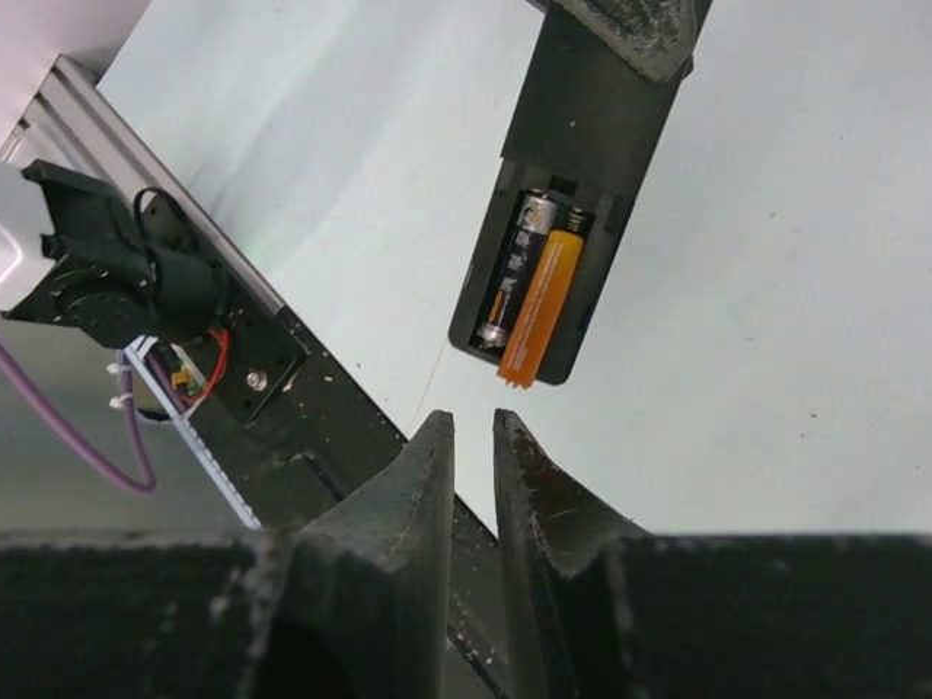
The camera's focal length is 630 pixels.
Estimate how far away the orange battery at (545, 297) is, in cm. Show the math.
Actual size ≈ 5.0 cm
Opposite edges: (512, 385), (579, 209)
Apparent size = √((579 - 512)² + (385 - 209)²) = 188 px
Distance = focal length · actual size / apparent size = 630 · 5.0 / 188 = 16.8 cm
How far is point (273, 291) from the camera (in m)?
0.45
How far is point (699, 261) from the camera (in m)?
0.34
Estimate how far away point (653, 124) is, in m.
0.16
